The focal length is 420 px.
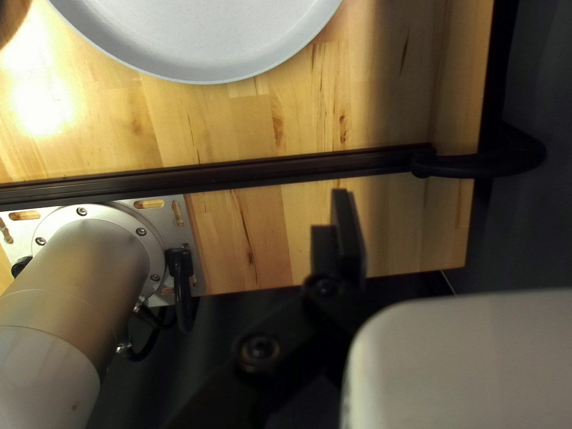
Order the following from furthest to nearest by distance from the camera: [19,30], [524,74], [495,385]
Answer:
[524,74]
[19,30]
[495,385]

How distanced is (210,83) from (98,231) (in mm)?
168

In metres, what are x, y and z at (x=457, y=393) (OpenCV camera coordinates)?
(0.026, 0.027, 0.062)

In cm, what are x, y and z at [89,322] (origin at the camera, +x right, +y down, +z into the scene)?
(-14.0, 7.7, 30.6)

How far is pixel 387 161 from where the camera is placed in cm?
38.1

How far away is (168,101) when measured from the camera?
0.366 metres

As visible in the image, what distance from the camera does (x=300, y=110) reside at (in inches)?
14.63

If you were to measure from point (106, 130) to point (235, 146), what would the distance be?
0.371 ft

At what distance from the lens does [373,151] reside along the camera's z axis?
387 mm

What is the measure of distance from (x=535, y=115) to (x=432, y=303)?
0.431 meters

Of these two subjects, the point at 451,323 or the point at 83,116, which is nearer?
the point at 451,323

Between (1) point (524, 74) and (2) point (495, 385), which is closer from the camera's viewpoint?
(2) point (495, 385)

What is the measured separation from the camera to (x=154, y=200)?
0.408 m

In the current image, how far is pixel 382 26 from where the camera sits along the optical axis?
1.117 ft

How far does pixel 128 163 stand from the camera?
1.285ft

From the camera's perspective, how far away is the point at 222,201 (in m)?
0.409

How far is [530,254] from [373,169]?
0.219m

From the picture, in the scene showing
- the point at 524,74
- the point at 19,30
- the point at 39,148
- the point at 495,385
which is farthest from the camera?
the point at 524,74

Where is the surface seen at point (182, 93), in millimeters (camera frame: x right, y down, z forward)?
(-88, -103, 362)

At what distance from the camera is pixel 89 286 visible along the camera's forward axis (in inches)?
12.86

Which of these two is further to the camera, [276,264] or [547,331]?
[276,264]

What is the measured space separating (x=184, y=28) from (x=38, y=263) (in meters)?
0.221
